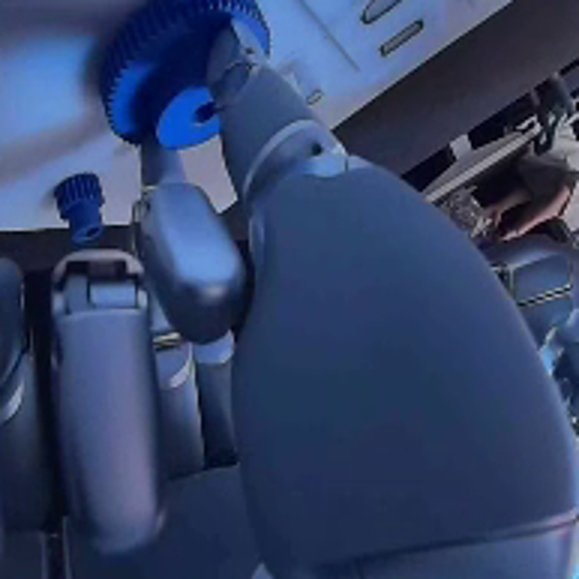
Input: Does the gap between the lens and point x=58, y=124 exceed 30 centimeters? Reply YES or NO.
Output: NO
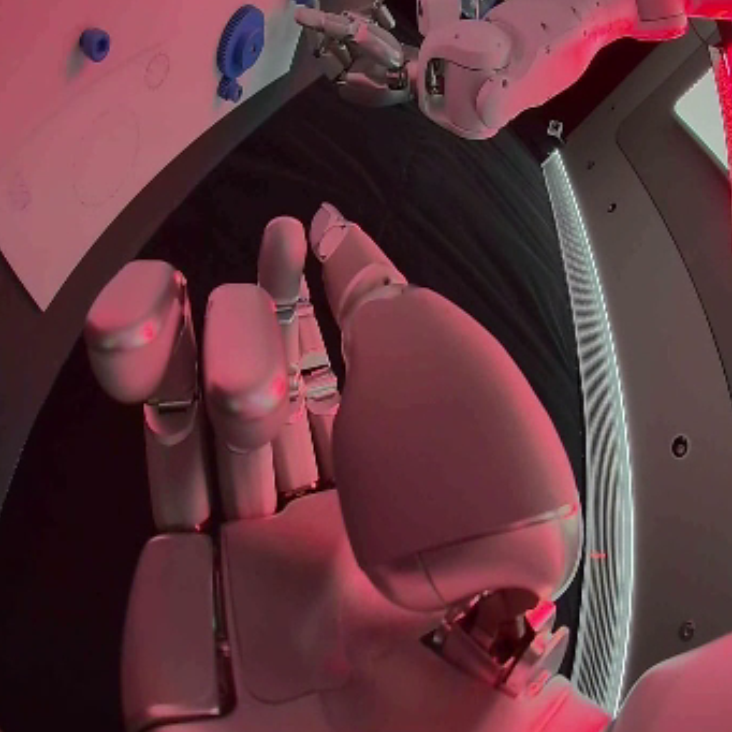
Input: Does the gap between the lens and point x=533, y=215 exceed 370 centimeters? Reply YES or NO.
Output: NO
